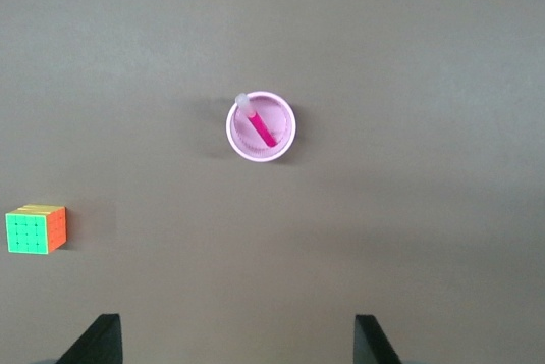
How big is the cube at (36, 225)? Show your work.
Real span ≈ 7.6 cm
Endpoints: (36, 205), (36, 253)
Span in pixels = 253 − 205 = 48 px
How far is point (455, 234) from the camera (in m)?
0.643
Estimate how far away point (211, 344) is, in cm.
68.3
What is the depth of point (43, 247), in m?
0.582
